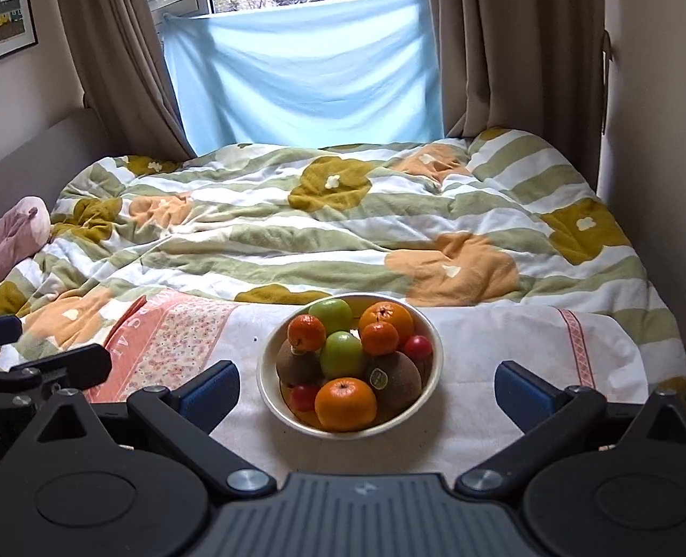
(1) Now find how far the sticker located at (378, 379) is from the blue cloth located at (305, 80). I need it in cm. Leave out the unit.
Solution: 146.5
(2) Now find how far the floral quilt located at (348, 219) is from the green apple located at (342, 353). I need it in cm. Leave out the unit.
Solution: 65.4
(3) Now find how far the spot at (340, 28) is from the red fruit located at (418, 348). I need it in cm. Leave out the unit.
Solution: 141.9
(4) Now find how far the spot at (394, 119) is from the spot at (423, 18). I need it in cm. Leave out the unit.
Solution: 44.4
(5) Now find how far the spot at (517, 302) is from the spot at (95, 54). I need it in cm. Leave out the unit.
Solution: 184.9
